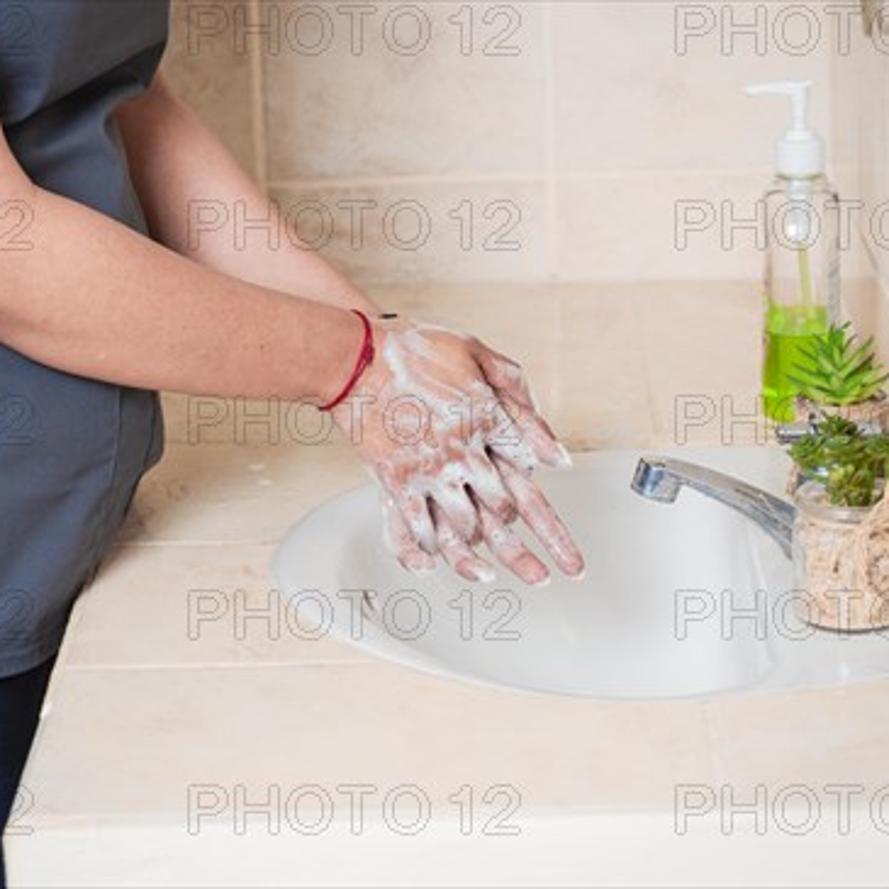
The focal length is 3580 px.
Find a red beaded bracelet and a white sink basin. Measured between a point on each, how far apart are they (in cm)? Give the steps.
Red beaded bracelet: at (359, 361), depth ≈ 203.8 cm
White sink basin: at (614, 614), depth ≈ 223.0 cm
Offset in the image plane ≈ 21.8 cm
Depth offset = 223.0 - 203.8 = 19.2 cm
Straight-line distance = √(offset in the image plane² + depth offset²) = √(21.8² + 19.2²) = 29.0 cm
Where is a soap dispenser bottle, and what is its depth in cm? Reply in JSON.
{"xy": [797, 252], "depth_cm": 227.2}
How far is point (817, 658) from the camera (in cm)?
193.9
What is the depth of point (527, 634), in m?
2.170
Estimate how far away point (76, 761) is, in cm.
183.8
